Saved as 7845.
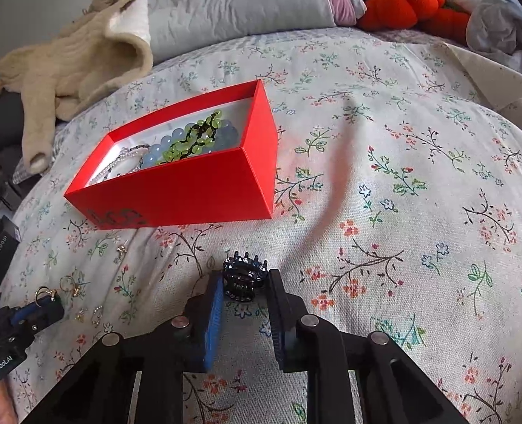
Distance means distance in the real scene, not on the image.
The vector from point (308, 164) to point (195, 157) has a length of 93mm.
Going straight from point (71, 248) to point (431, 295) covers 311mm.
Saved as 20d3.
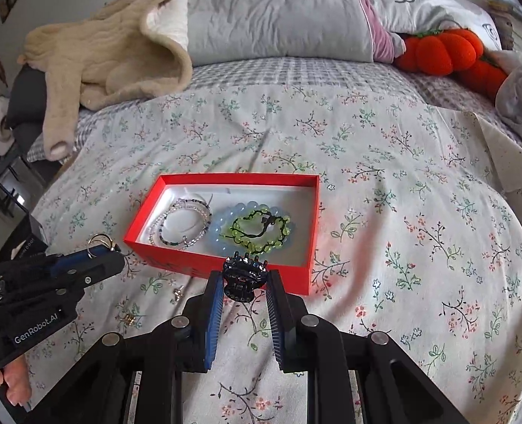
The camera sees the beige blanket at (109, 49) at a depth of 634mm.
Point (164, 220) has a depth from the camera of 237mm.
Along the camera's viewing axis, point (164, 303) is 212mm out.
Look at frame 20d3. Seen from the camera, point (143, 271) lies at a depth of 240mm.
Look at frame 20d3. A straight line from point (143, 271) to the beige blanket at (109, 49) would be 980mm long.
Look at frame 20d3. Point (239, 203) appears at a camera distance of 229mm.
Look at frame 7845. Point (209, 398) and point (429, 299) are 121mm apart.
